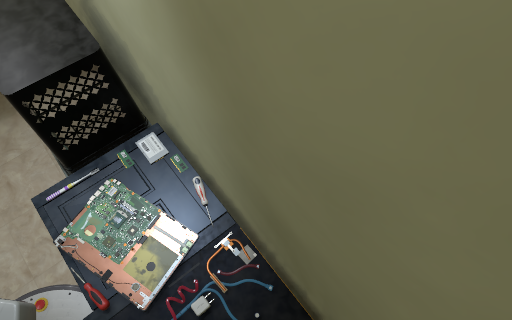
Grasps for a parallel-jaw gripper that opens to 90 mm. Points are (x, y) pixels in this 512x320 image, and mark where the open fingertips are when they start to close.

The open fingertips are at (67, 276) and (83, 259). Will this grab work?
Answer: No

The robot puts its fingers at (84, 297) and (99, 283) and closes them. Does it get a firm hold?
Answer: Yes

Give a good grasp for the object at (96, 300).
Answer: [[82, 293], [95, 281]]

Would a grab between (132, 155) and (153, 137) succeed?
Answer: No

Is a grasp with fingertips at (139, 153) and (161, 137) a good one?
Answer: Yes

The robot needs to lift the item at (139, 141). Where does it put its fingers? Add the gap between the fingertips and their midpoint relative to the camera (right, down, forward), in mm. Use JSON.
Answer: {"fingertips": [[140, 155], [163, 140]], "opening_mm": 90, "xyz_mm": [-348, -40, 1177]}

